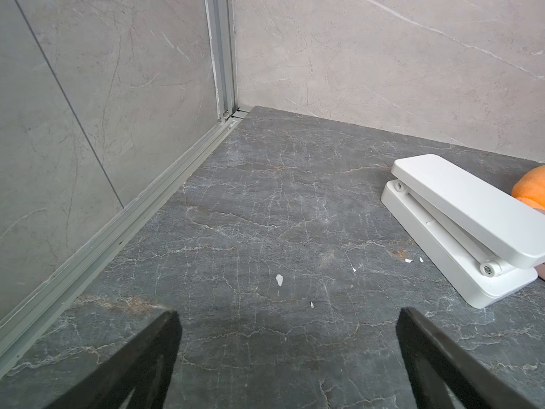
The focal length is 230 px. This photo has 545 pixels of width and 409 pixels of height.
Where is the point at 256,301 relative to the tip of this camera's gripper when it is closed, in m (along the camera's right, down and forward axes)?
(-0.020, 0.026, 0.092)

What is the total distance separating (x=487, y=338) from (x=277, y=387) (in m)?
0.17

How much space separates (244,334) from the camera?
173mm

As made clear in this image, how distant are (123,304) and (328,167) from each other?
0.26 m

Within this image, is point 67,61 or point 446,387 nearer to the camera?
point 446,387

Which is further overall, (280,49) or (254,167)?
(280,49)

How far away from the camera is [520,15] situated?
0.28m

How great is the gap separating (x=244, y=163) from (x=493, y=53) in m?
0.41

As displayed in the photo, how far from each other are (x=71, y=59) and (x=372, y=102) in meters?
0.42

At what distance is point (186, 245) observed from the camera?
8.84 inches

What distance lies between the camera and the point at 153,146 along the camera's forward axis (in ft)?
1.11

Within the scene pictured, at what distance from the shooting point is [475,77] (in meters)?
0.34

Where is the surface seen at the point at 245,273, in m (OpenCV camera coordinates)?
(-0.023, 0.056, 0.205)

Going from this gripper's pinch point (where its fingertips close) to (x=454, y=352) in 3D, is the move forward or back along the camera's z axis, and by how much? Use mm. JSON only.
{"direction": "back", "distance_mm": 29}

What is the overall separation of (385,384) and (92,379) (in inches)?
6.39

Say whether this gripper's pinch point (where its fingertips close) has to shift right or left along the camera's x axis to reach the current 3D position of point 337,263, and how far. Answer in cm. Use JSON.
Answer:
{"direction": "right", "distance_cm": 5.4}

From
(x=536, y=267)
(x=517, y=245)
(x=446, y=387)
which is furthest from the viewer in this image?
(x=536, y=267)

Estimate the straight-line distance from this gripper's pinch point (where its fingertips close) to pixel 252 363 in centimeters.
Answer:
8.6

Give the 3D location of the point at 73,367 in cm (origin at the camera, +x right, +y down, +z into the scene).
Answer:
(-12.6, 9.8, 16.0)

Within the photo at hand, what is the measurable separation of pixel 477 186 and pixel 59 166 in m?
0.40

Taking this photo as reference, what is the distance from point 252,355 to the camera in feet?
0.54

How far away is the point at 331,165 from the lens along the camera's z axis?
12.59 inches

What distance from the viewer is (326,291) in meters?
0.20

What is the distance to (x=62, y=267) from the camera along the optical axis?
0.23m

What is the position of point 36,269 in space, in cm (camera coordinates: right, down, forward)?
(-20.9, 5.4, 22.3)

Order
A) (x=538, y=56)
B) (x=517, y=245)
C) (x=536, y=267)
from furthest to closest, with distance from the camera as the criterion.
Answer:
(x=538, y=56), (x=536, y=267), (x=517, y=245)
